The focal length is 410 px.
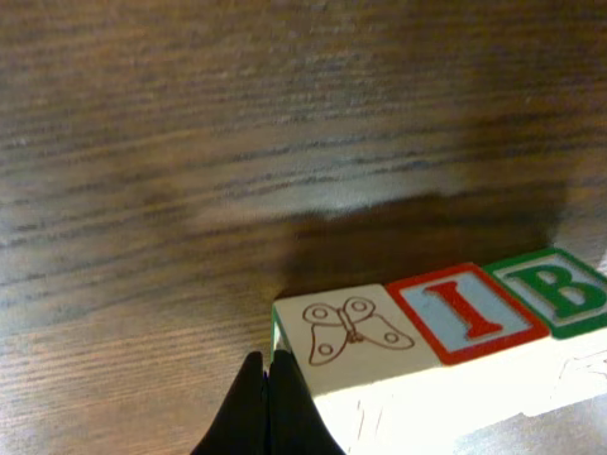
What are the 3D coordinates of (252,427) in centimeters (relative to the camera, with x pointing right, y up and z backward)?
(-0.8, -3.1, -6.3)

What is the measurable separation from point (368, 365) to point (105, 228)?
0.208ft

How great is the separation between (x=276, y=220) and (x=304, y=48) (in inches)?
1.46

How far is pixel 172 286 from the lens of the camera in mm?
95

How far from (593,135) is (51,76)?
12.8 cm

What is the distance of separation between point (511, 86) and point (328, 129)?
4.5 cm

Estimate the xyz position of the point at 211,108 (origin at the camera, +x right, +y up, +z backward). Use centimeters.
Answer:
(-1.8, 2.3, -7.7)

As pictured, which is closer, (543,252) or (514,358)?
(514,358)

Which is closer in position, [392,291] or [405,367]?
[405,367]

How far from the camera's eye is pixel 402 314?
10.4 centimetres

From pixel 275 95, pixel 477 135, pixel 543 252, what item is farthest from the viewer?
pixel 543 252

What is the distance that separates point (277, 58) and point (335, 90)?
0.014 m

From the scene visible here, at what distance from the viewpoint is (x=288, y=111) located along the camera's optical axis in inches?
3.26

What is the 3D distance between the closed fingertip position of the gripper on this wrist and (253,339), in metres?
0.018

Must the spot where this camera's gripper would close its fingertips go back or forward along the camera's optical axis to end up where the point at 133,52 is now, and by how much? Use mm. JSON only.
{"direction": "back", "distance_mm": 26}

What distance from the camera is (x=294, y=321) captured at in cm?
10.1

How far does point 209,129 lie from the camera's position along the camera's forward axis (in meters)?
0.079

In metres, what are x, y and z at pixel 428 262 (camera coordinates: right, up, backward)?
(0.035, -0.010, -0.118)

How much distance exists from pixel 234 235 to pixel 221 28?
4.3cm

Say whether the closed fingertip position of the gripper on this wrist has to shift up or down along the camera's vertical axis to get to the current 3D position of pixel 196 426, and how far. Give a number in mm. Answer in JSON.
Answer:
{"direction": "down", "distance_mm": 27}

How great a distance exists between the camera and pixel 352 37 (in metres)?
0.079

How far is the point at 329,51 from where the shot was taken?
0.079 metres

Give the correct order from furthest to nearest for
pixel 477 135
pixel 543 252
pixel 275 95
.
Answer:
pixel 543 252
pixel 477 135
pixel 275 95

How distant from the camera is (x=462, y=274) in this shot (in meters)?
0.117

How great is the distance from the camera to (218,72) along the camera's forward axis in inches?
2.94

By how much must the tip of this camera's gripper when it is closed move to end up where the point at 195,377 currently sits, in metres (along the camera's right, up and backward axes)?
(-0.022, -0.008, -0.017)

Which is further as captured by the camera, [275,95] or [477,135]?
[477,135]
